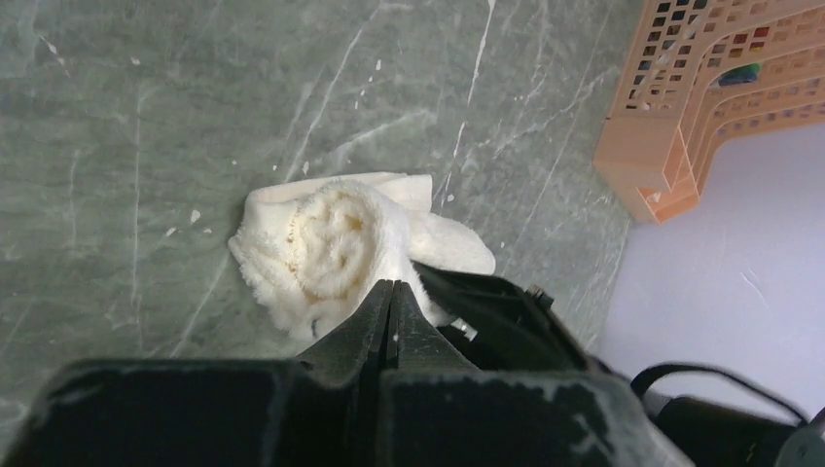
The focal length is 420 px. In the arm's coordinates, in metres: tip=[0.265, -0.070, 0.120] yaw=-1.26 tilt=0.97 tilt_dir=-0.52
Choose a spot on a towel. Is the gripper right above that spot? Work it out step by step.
Towel: at (334, 233)
Spot straight below the gripper: (263, 232)
Error right in the picture ~ 0.025 m
Error up in the picture ~ -0.001 m
Picture right, in the arm's axes = (cos(yaw), sin(yaw)) = (cos(-1.26), sin(-1.26)) = (0.306, -0.952)
Picture up, in the arm's axes = (-sin(yaw), cos(yaw)) = (0.952, 0.306)
Move = error right * picture right + error up * picture up = 0.025 * (0.306, -0.952) + (-0.001) * (0.952, 0.306) = (0.007, -0.024) m
Target = tip + move = (0.265, -0.070) + (0.007, -0.024) = (0.272, -0.094) m
Length of the move = sqrt(0.007**2 + (-0.024)**2) = 0.025 m
Lined up (within 0.02 m)? 0.025 >= 0.02, so no
